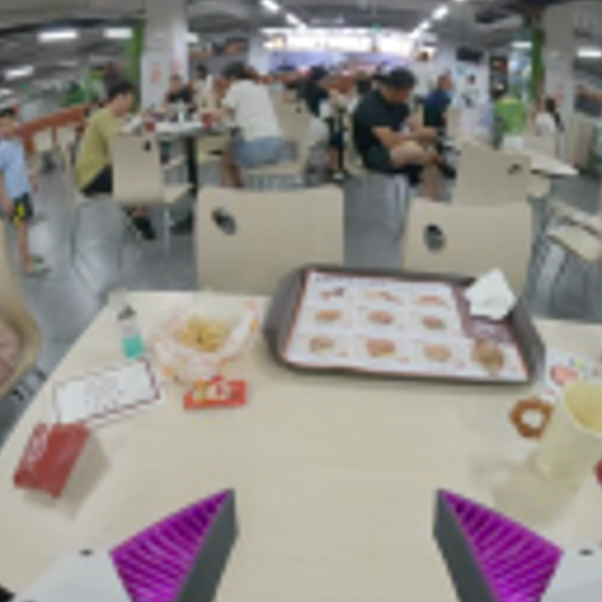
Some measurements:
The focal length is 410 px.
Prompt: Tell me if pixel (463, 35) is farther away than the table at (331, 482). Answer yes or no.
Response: Yes

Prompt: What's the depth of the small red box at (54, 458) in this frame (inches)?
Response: 15.2 inches

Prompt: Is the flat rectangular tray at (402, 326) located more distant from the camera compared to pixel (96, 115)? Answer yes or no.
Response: No

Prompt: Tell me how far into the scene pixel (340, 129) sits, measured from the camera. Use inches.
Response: 137.5 inches

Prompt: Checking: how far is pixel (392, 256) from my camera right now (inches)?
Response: 101.2 inches

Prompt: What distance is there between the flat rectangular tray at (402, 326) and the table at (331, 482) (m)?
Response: 0.301 meters

